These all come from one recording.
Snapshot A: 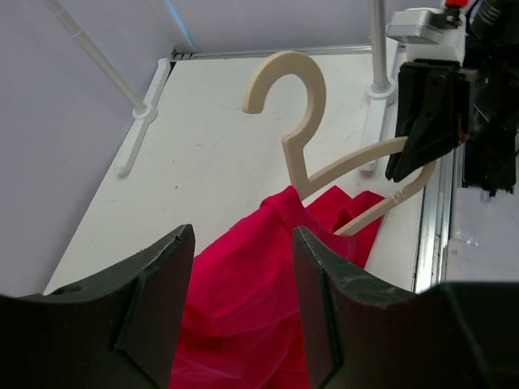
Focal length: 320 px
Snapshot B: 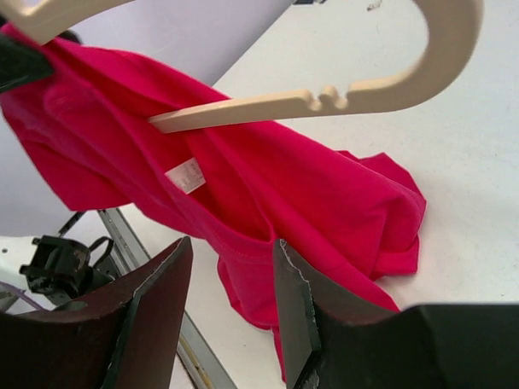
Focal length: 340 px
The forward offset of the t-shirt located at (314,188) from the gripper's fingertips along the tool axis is 10.9cm.
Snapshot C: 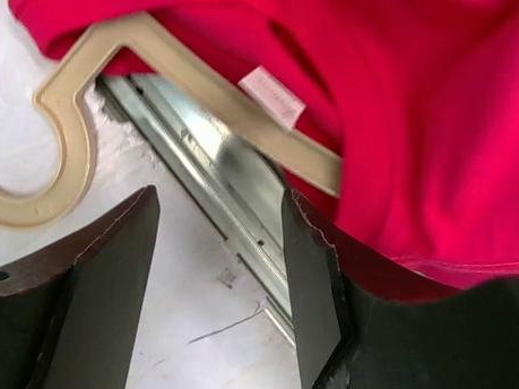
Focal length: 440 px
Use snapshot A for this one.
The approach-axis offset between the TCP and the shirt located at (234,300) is 1.2cm.
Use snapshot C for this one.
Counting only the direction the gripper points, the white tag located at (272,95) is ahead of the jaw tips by 5.1cm.
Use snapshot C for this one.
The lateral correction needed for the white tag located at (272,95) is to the right.
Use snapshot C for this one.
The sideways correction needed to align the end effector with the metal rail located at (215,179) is 0.5cm to the left.
